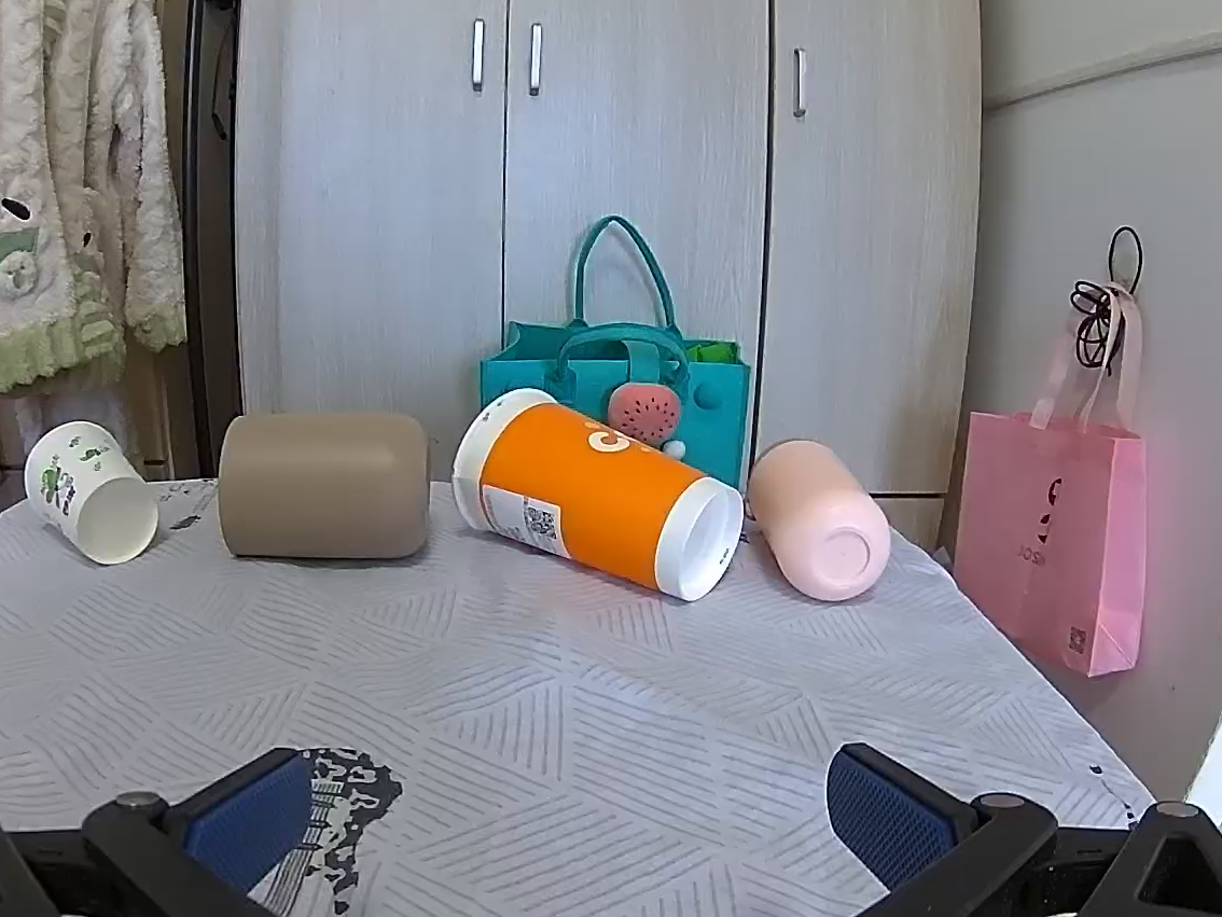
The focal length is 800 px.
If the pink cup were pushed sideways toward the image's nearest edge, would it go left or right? right
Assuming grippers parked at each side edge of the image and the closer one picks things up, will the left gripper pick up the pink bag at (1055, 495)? no
